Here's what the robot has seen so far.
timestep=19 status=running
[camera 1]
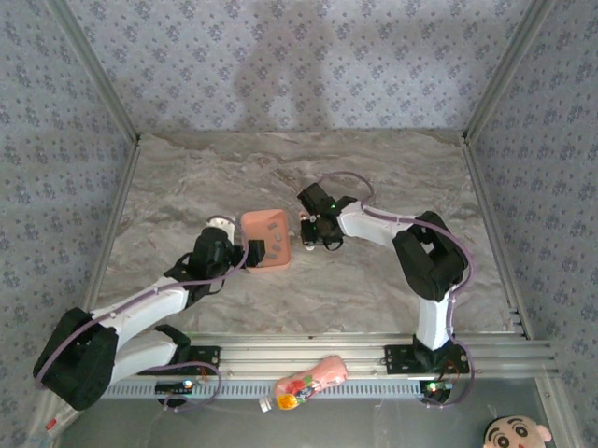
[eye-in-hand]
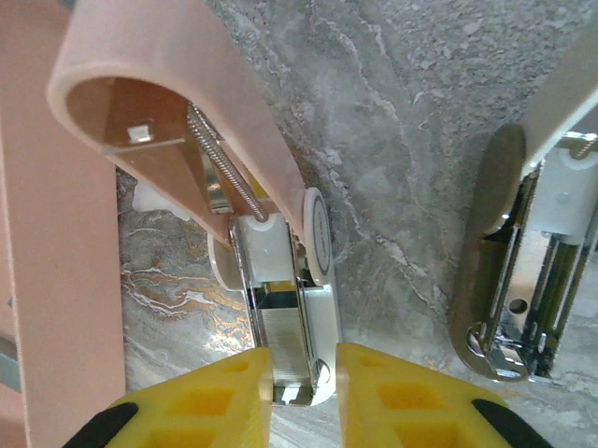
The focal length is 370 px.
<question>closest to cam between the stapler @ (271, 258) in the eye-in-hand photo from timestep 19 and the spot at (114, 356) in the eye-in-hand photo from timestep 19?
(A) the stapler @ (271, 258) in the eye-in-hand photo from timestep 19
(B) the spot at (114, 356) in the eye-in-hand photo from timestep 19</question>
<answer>A</answer>
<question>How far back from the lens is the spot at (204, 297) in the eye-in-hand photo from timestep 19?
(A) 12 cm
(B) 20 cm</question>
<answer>A</answer>
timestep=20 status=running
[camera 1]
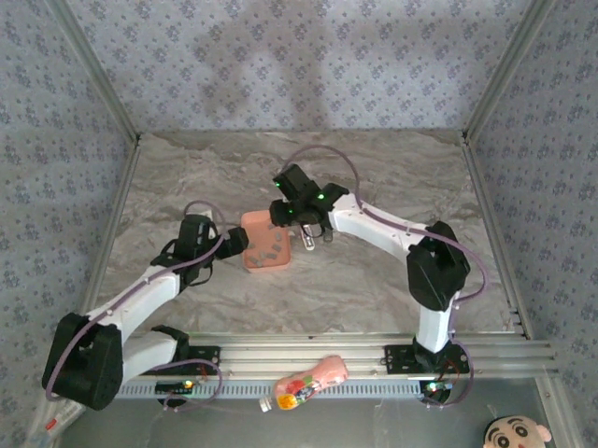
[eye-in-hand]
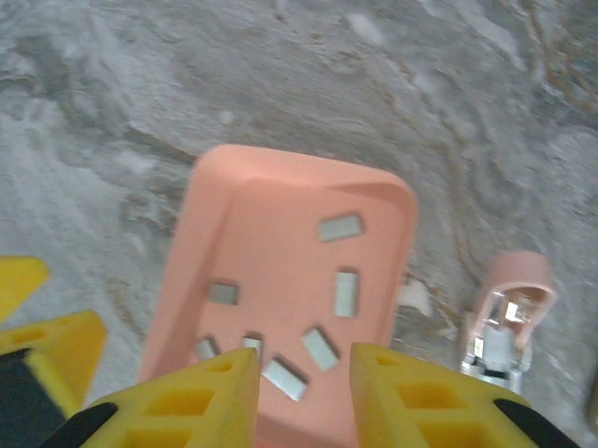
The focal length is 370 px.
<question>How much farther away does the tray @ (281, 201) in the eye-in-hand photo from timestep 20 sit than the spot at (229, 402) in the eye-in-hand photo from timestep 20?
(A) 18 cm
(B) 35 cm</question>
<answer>A</answer>
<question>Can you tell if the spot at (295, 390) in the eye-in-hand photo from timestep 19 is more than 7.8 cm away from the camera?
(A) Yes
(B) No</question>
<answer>A</answer>
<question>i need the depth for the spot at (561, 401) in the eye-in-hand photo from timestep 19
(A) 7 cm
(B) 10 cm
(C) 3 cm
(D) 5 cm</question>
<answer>B</answer>
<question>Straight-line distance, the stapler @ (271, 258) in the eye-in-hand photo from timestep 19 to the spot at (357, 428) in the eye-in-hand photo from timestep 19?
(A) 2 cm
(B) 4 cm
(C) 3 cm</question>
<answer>B</answer>
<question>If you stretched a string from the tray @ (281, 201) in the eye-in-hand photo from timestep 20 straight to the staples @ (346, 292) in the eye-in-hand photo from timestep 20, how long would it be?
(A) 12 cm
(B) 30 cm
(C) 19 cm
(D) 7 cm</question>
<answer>D</answer>
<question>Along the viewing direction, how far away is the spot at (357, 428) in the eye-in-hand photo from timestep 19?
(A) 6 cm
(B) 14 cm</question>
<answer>A</answer>
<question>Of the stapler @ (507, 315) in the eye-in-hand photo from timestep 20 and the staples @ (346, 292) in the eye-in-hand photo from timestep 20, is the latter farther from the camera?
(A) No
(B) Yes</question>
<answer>B</answer>
